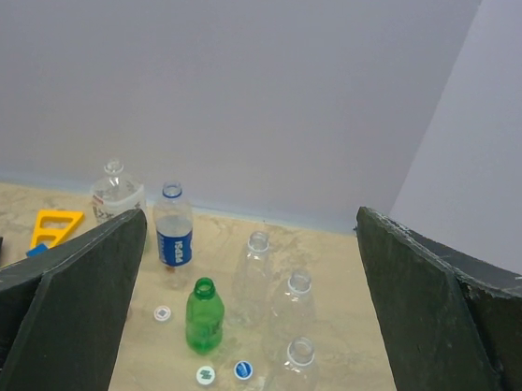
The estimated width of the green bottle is 0.055 metres.
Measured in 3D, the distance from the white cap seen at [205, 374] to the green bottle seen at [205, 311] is 0.118 metres.
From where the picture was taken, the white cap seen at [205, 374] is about 0.569 metres away.
